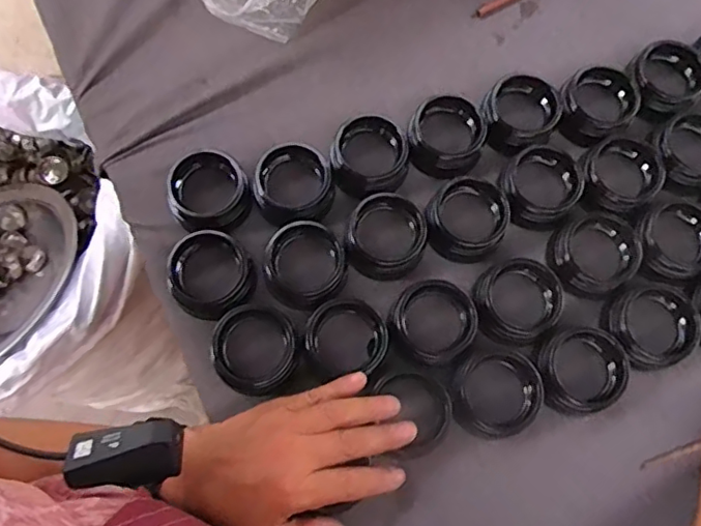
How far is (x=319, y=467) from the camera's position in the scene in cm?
38.7

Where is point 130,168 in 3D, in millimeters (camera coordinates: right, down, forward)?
(-187, -81, 505)

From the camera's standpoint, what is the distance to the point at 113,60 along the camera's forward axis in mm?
530

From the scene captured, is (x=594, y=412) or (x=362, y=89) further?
(x=362, y=89)

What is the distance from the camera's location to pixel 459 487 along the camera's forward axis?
0.440m

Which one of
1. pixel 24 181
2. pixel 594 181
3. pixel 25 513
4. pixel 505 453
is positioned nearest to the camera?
pixel 25 513

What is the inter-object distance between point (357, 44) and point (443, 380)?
0.305 metres

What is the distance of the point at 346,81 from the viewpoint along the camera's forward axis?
53.3cm

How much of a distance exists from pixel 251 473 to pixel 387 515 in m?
0.112

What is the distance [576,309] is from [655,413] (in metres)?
0.099

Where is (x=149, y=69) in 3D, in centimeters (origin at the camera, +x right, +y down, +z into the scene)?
(-17.7, -17.0, 52.2)

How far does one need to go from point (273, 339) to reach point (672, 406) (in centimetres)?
31.8

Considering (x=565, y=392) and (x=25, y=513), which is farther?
(x=565, y=392)

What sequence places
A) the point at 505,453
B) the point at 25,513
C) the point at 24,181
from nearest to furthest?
the point at 25,513, the point at 505,453, the point at 24,181

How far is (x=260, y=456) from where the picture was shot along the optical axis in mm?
387

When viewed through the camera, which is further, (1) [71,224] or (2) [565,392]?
(1) [71,224]

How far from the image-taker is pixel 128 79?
0.520 meters

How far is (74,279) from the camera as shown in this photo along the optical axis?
811mm

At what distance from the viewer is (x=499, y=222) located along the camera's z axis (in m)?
0.478

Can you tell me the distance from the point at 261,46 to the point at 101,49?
14.6 cm

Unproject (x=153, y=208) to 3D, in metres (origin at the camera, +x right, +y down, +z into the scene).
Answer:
(-0.167, -0.046, 0.504)

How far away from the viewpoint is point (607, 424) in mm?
458

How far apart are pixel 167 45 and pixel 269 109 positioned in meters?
0.106
